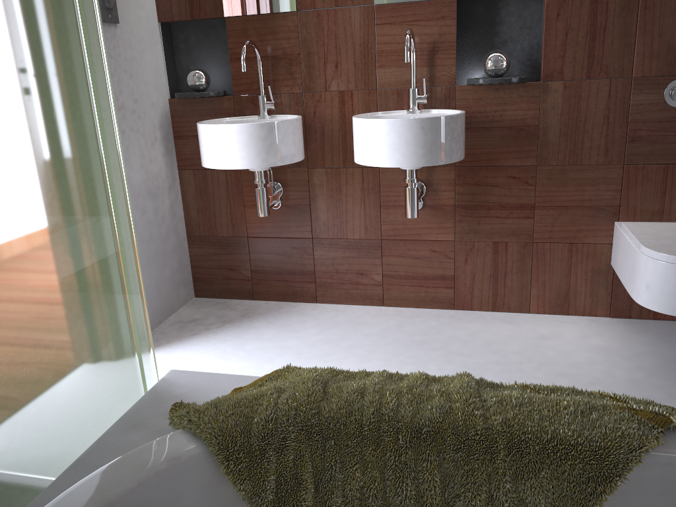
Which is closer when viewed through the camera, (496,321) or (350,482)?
(350,482)

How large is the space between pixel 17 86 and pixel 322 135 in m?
1.72

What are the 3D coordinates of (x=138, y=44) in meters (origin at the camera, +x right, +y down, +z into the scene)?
(-0.81, -0.85, 2.38)

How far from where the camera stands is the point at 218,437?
0.90m

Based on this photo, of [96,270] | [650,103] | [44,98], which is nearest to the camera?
[44,98]

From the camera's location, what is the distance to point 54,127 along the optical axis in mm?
906

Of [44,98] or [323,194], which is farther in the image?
[323,194]

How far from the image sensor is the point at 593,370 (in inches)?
79.7

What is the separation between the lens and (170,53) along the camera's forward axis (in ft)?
8.62

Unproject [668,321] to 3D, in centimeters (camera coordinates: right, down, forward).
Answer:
(133, 27, 236)

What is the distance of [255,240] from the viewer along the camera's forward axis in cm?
272

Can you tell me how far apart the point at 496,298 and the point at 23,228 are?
203cm

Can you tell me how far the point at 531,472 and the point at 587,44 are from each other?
1797mm

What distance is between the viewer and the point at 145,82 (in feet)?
8.00

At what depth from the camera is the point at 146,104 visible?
8.03 ft

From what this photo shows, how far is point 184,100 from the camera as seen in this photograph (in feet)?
8.51

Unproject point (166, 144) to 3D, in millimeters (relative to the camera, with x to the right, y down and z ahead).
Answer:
(-765, -483, 2603)

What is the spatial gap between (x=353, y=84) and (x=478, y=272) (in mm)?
948

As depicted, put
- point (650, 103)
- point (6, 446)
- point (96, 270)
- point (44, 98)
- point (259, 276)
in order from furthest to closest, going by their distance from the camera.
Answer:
point (259, 276) > point (650, 103) > point (96, 270) > point (44, 98) > point (6, 446)

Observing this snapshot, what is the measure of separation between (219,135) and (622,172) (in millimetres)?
1535

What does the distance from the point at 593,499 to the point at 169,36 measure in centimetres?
249

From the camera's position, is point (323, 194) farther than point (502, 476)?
Yes

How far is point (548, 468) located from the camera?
2.78 ft
